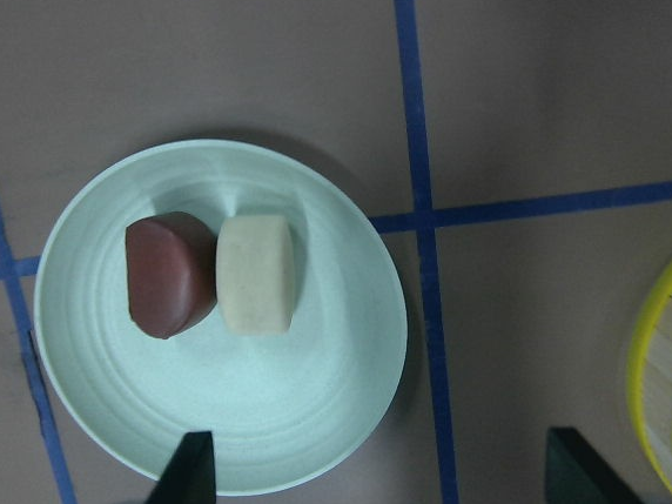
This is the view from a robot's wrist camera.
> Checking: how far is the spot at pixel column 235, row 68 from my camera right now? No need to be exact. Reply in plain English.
Approximately 11 inches.
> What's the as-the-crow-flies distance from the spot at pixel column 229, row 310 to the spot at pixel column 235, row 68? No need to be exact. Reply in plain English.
I get 5 inches.
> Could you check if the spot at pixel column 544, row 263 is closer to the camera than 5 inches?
No
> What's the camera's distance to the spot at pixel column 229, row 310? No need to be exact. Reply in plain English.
Depth: 11 inches.
